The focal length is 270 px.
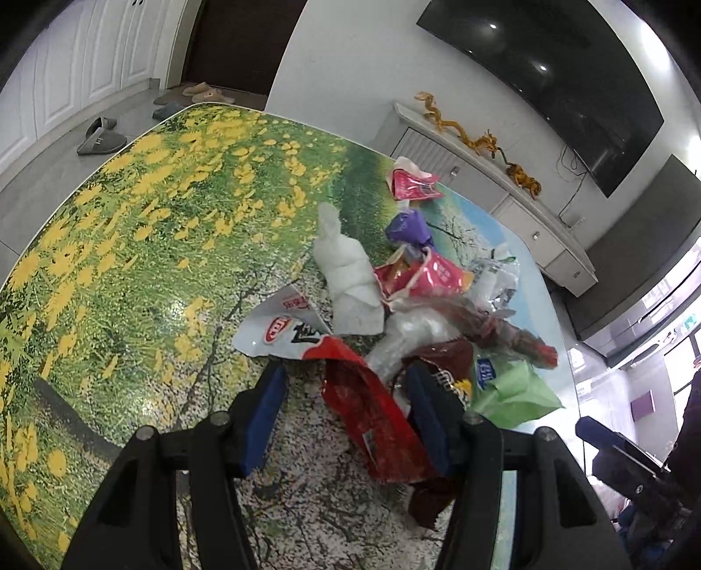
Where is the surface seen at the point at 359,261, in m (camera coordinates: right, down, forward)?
(0.007, -0.020, 0.160)

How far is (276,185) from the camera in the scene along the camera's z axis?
0.21 meters

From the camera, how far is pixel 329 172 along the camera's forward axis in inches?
10.16

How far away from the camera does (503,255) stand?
217 mm

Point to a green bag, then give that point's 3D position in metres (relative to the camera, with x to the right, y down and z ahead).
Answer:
[512, 395], at (0.093, 0.056, 0.123)

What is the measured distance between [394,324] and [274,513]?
0.12 m

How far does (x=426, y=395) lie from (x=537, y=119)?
160.5 cm

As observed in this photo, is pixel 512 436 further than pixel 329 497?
No

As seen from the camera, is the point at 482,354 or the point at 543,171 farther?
the point at 543,171

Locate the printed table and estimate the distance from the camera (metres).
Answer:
[130,245], 0.131 metres

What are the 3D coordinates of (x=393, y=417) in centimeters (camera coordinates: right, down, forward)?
(1.8, 4.6, 9.4)

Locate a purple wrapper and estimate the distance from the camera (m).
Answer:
(407, 228), 0.198 m

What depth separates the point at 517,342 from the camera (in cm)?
14.8

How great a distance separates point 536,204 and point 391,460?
1.57 m

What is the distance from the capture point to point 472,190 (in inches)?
42.20

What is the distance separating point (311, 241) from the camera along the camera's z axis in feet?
0.63

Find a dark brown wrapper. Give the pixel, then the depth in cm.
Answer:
(447, 355), 13.3 cm

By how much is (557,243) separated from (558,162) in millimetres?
499

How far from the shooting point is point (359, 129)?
46.77 inches

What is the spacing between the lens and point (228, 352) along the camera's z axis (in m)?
0.13

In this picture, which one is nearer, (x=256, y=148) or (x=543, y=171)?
(x=256, y=148)

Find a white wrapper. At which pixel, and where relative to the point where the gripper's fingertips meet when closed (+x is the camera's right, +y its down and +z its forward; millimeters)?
(285,329), offset (-31, -18, 1)

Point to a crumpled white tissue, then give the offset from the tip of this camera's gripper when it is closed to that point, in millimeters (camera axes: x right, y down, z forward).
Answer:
[346,272], offset (0, -48, 26)
